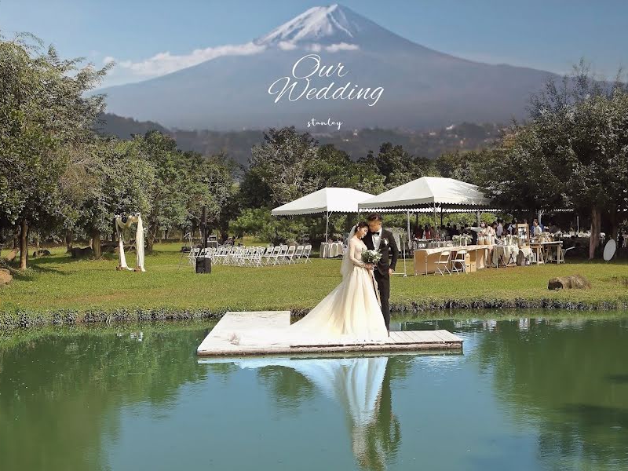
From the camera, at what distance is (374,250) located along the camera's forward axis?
10.4m

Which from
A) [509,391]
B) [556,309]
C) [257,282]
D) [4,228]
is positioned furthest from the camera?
[4,228]

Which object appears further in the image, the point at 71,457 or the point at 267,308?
the point at 267,308

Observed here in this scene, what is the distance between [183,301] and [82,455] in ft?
28.4

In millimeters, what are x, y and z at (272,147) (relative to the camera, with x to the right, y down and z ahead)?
(-2728, -5739, 50905)

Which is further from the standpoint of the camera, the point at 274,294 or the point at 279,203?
the point at 279,203

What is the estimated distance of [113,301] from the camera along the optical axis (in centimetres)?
1525

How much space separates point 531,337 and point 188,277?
11778 millimetres

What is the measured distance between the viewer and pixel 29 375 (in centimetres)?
958

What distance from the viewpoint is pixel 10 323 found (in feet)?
43.5

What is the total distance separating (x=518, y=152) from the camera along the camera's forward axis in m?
26.5

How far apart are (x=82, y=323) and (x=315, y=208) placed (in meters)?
16.4

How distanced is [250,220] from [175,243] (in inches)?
836

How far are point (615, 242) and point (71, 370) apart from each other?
19958 mm

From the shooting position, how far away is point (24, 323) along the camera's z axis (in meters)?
13.3

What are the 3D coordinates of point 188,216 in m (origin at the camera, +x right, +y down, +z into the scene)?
(-7.14, -1.10, 44.80)

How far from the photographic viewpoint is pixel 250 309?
13.9 m

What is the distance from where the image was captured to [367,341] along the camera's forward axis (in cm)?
1025

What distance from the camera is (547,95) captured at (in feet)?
87.9

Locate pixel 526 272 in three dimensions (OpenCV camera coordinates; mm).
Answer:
(5677, 976, 20817)

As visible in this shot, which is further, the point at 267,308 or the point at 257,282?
the point at 257,282

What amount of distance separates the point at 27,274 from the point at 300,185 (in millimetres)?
25580

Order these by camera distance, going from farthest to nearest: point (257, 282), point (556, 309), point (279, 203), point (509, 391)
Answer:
point (279, 203) > point (257, 282) > point (556, 309) > point (509, 391)
